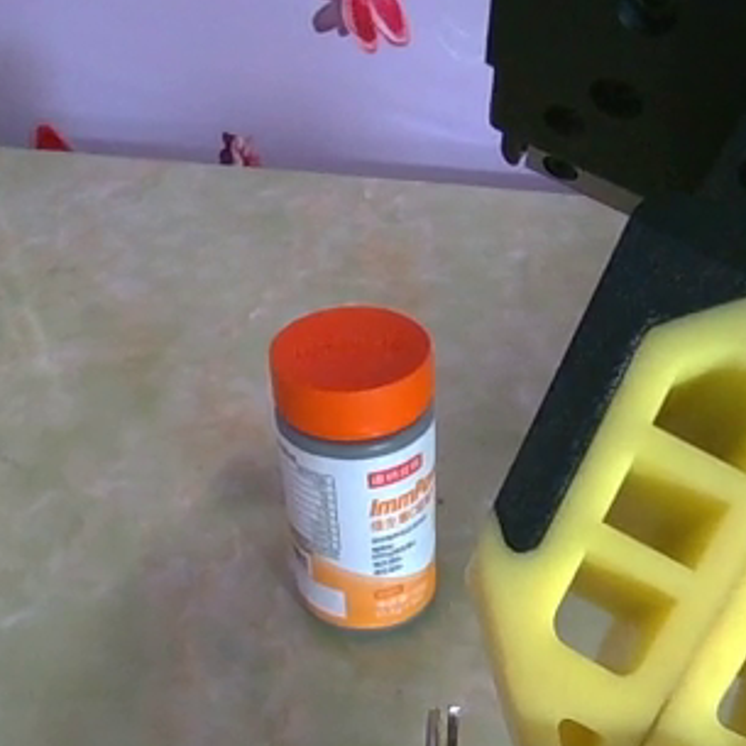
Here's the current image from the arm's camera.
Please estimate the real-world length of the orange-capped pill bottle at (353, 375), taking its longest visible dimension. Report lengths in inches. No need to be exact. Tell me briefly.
Around 4 inches, longest side.
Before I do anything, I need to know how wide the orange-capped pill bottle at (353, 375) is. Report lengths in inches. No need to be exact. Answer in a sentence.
It measures about 2 inches.
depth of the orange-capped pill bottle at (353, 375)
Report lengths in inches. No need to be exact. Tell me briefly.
Somewhere near 11 inches.
